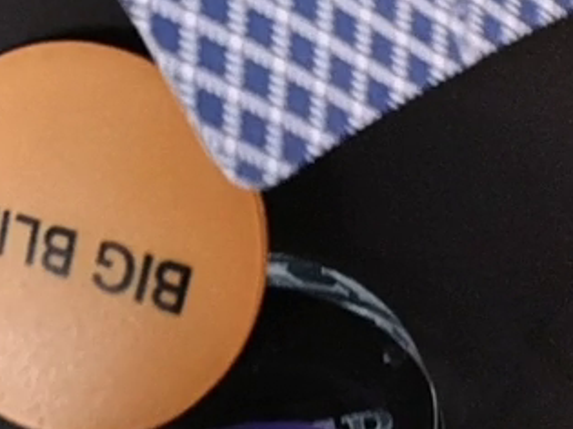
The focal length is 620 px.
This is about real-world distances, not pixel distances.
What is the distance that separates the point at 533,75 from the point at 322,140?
39 mm

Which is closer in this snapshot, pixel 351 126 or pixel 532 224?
pixel 351 126

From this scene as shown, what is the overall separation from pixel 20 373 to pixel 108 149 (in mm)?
31

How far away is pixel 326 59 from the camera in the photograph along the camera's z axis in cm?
4.8

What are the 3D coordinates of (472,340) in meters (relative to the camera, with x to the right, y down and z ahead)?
(0.027, 0.018, 0.086)

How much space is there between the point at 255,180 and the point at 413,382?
0.047 m

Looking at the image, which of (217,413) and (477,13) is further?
(217,413)

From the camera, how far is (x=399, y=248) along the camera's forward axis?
0.264 feet

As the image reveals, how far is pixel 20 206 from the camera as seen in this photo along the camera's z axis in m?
0.068

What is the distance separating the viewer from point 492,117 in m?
0.075

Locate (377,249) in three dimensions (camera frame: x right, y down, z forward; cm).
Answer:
(1.2, 0.4, 8.1)

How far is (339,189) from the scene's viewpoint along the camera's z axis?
0.077 metres

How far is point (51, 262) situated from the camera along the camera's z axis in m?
0.069

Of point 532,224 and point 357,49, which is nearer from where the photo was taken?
point 357,49

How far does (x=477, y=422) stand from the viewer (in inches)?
3.59

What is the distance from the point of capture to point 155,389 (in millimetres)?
73

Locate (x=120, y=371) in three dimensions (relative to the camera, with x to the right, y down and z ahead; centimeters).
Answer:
(-2.0, 1.9, 7.2)

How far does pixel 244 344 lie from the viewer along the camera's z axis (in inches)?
3.05

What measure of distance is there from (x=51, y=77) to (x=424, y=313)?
0.057 meters

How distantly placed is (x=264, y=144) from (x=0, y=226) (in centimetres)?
3.8
